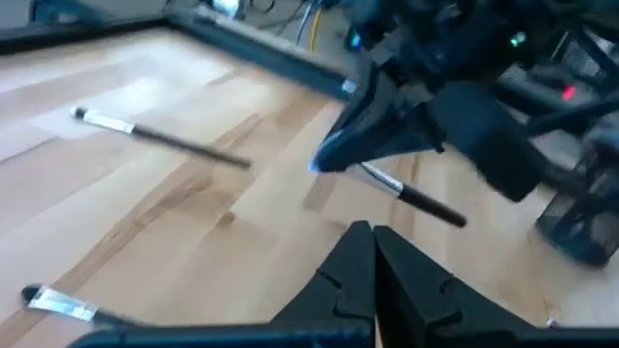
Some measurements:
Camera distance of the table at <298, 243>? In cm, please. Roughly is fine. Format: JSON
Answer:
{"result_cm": 30}
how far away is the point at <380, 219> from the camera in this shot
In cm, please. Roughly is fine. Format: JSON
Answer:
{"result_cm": 36}
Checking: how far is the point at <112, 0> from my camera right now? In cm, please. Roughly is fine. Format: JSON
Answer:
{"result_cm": 328}
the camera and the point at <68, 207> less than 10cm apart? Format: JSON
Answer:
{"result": false}
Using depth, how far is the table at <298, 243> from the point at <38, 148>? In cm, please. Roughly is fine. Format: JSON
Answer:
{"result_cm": 20}
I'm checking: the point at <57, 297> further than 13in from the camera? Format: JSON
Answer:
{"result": false}
